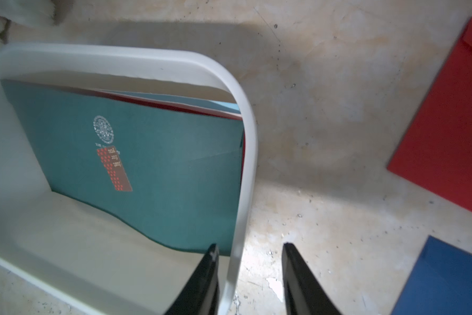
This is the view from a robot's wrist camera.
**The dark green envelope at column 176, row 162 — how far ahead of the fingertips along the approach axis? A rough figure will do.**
0.05 m

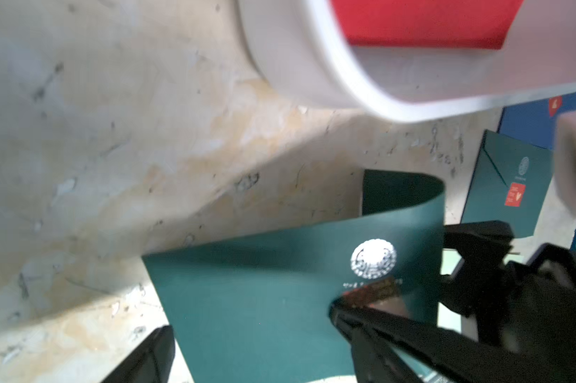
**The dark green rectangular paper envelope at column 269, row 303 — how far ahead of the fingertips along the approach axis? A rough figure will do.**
0.03 m

